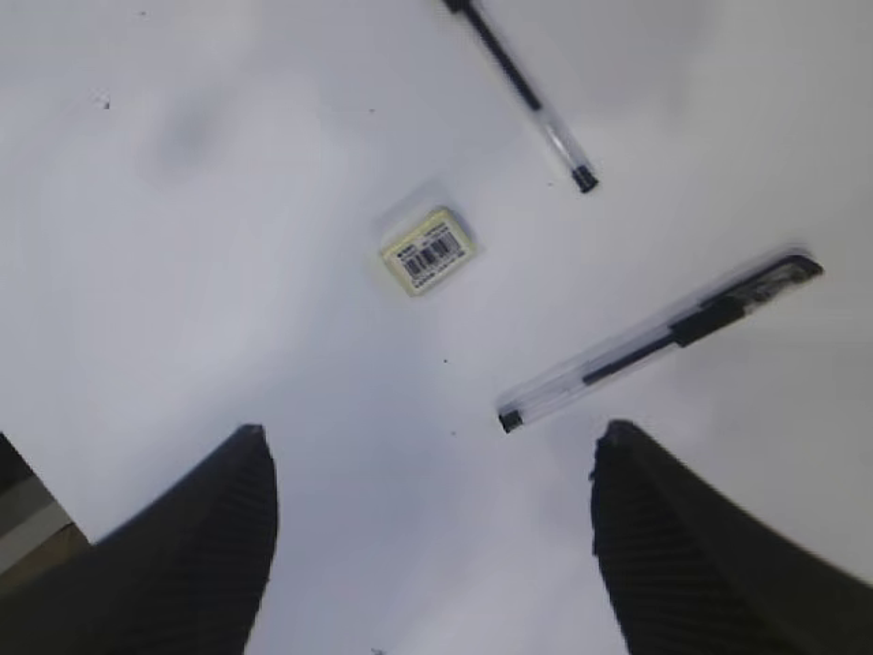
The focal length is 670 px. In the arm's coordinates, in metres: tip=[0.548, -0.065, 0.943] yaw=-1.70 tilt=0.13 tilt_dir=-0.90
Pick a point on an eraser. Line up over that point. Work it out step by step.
Eraser: pixel (430, 250)
Going straight down, the gripper lands at: (390, 248)
Offset right in the image ~ 0.015 m
Offset up in the image ~ -0.001 m
Image right, in the arm's axes = (cos(yaw), sin(yaw)) = (cos(-1.70), sin(-1.70)) = (-0.129, -0.992)
Image up, in the arm's axes = (-sin(yaw), cos(yaw)) = (0.992, -0.129)
Move = offset right * image right + offset up * image up = 0.015 * (-0.129, -0.992) + (-0.001) * (0.992, -0.129) = (-0.003, -0.015) m
Goal = tip + move = (0.548, -0.065) + (-0.003, -0.015) = (0.545, -0.080) m
Length of the move = sqrt((-0.003)**2 + (-0.015)**2) = 0.015 m
Lined up already (within 0.02 m)? 0.015 < 0.02, so yes
